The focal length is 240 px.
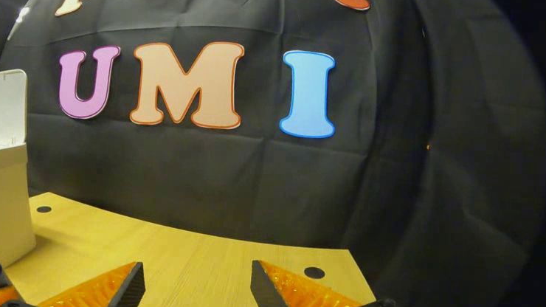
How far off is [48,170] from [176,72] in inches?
25.57

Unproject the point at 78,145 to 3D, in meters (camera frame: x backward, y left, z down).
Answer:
(-0.623, 0.635, -0.050)

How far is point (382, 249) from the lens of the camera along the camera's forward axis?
28.33 inches

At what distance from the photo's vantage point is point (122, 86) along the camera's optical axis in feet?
2.039

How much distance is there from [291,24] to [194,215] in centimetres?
71.6

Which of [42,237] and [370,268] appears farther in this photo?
[370,268]

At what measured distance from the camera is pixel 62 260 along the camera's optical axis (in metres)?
0.312

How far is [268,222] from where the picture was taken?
26.94 inches

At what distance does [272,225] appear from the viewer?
27.01 inches

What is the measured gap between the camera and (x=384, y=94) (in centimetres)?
67.8

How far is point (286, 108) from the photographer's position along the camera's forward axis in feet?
2.171

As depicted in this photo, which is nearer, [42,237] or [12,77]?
[12,77]

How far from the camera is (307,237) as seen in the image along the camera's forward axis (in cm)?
69.7

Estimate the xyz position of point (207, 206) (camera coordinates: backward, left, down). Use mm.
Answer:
(-668, 185, 172)

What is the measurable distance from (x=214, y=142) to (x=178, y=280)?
1.361 ft

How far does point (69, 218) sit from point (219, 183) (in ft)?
1.566

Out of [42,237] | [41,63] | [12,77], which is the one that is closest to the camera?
[12,77]
